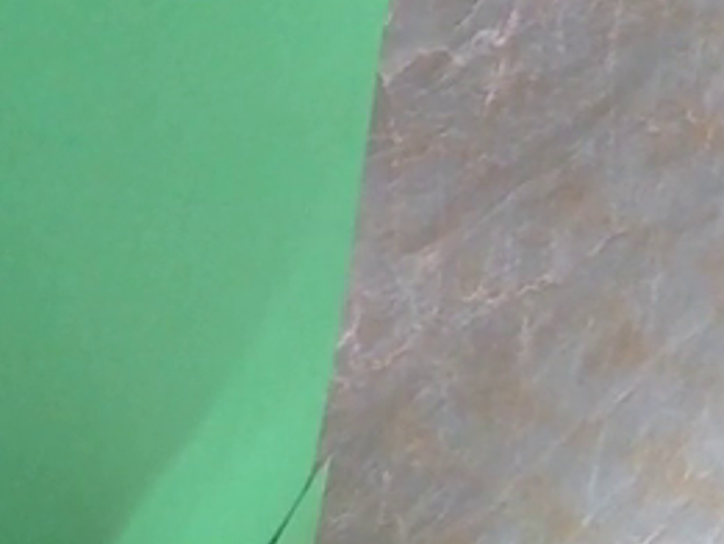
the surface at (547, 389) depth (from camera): 9.5 in
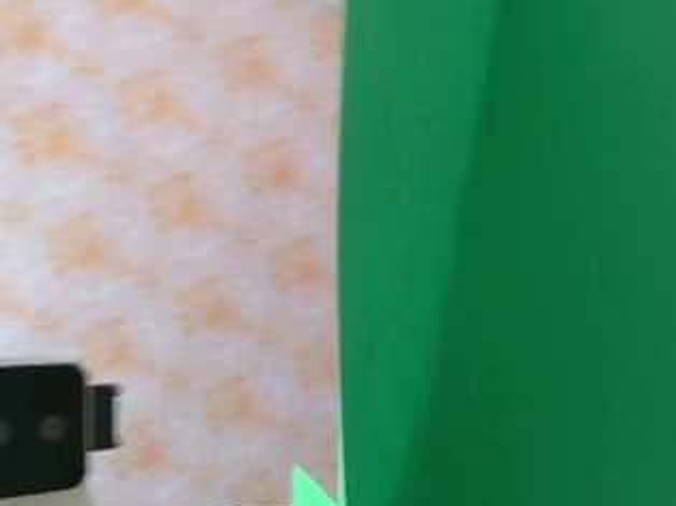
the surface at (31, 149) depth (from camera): 28.7 in
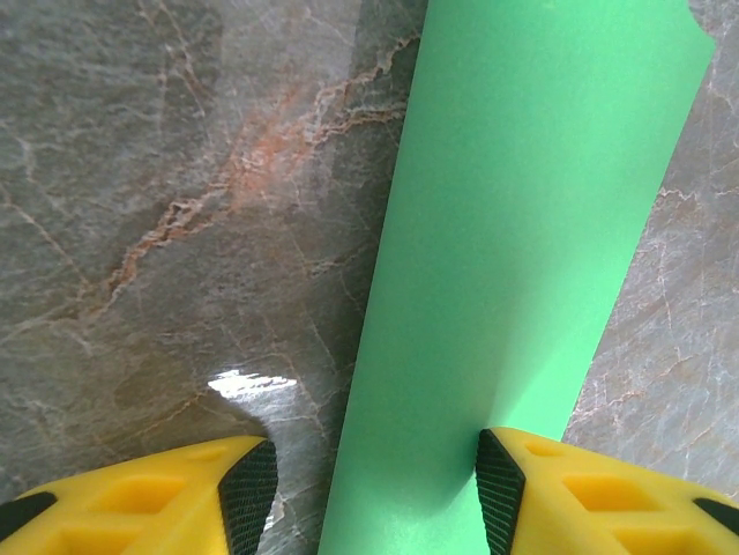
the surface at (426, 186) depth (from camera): 3.1 in
